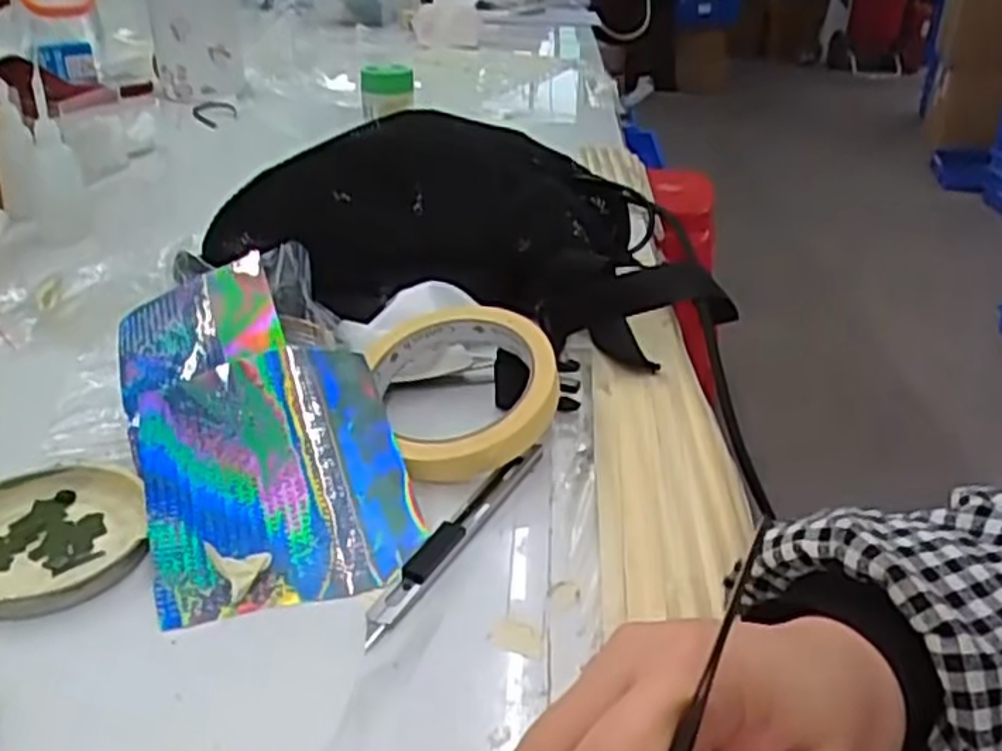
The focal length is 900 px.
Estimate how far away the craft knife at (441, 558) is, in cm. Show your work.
Opposite edges: (542, 444), (365, 645)
Actual size parallel to the image plane ≈ 10.8 cm
Apparent size = √((542 − 365)² + (645 − 444)²) = 268 px
Distance from the camera = focal length × actual size ÷ apparent size = 900 × 10.8 ÷ 268 = 36.3 cm
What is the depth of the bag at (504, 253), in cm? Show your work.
Opposite edges: (209, 223), (738, 317)
Actual size parallel to the image plane ≈ 33.3 cm
Apparent size = √((738 − 209)² + (317 − 223)²) = 537 px
Distance from the camera = focal length × actual size ÷ apparent size = 900 × 33.3 ÷ 537 = 55.8 cm
